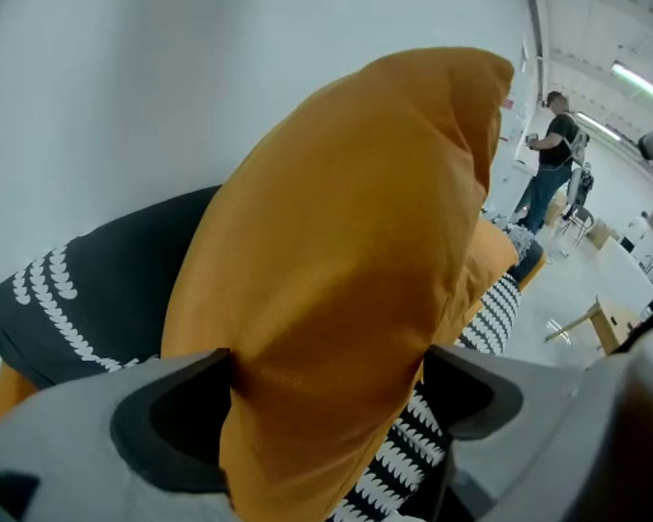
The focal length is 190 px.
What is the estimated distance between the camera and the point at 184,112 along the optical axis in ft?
0.81

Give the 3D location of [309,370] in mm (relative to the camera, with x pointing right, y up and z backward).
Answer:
(-7, -45, -73)

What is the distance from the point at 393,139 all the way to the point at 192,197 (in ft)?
1.31

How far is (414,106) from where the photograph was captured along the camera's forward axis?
82 millimetres

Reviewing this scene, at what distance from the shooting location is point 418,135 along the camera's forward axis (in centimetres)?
8.0

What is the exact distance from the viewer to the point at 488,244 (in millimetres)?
309

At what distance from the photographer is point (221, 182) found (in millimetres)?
367

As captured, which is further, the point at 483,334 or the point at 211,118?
the point at 483,334

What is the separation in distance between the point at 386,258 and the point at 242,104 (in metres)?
0.43

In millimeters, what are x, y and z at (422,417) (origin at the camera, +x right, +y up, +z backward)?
(190, -316, -298)

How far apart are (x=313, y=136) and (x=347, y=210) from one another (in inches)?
2.04

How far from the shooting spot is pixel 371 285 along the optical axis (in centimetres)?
7.2

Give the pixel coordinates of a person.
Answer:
(549, 170)

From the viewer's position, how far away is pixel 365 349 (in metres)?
0.08

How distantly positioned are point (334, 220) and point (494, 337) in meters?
0.64

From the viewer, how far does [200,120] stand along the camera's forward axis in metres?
0.27

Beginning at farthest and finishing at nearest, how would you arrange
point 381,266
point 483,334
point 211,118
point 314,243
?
1. point 483,334
2. point 211,118
3. point 314,243
4. point 381,266

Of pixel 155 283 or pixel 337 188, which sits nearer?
pixel 337 188
